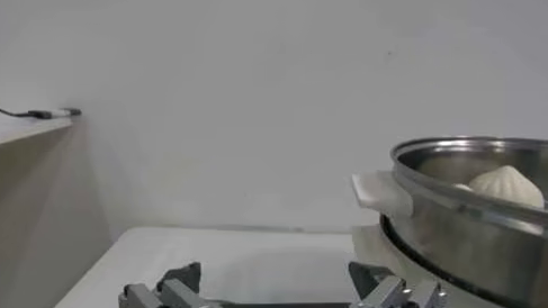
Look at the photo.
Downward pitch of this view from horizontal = 14°
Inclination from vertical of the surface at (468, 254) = 3°
